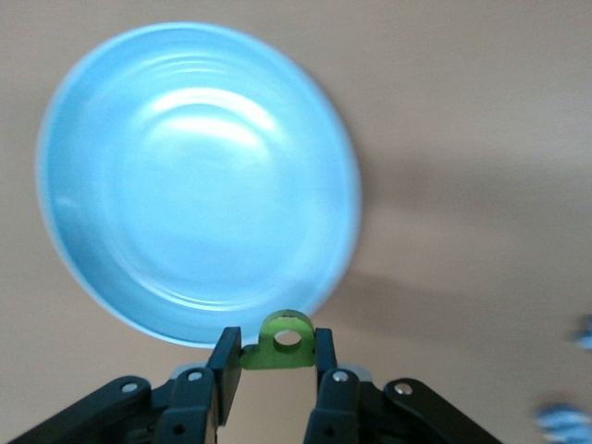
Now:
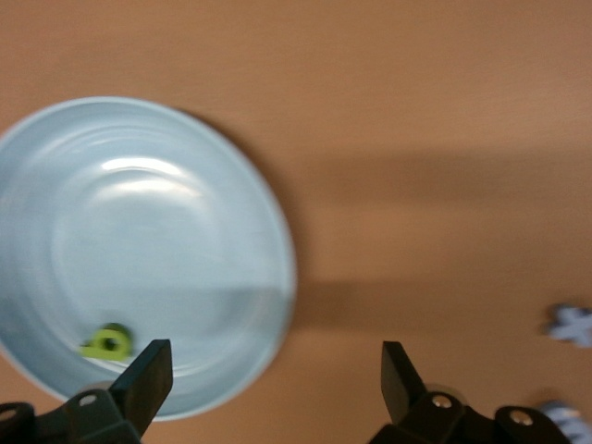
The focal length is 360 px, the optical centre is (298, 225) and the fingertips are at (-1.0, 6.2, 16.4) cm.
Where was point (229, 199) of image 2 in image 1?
[299, 151]
